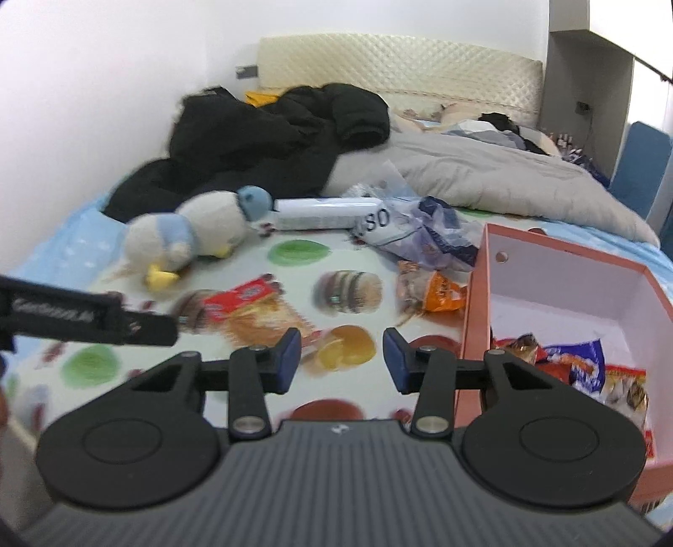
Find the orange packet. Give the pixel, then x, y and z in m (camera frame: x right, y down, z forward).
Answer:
[437,288], at (0.132, 0.040, 0.417)

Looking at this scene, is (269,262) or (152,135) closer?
(269,262)

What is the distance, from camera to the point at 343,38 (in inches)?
60.17

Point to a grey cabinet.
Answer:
(584,79)

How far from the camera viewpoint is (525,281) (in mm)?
418

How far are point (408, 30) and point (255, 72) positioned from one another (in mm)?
1028

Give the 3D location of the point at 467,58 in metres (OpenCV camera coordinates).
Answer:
(0.744, -1.191, 1.466)

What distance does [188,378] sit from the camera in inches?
2.80

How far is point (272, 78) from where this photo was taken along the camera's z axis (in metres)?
1.71

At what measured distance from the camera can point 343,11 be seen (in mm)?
1478

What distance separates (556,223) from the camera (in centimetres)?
64.7

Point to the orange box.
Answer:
(477,295)

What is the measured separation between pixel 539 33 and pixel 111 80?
8.019 ft

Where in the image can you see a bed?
[63,236]

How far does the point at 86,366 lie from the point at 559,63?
2.43 meters

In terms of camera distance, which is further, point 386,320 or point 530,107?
point 530,107

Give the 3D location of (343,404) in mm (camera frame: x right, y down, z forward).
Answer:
(1, 153, 303)

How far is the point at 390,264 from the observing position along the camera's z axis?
0.51 m

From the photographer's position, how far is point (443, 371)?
0.08 metres

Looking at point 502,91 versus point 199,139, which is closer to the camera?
point 199,139

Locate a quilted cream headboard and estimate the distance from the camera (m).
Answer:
[399,59], 1.553 m

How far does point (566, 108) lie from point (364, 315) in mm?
2064
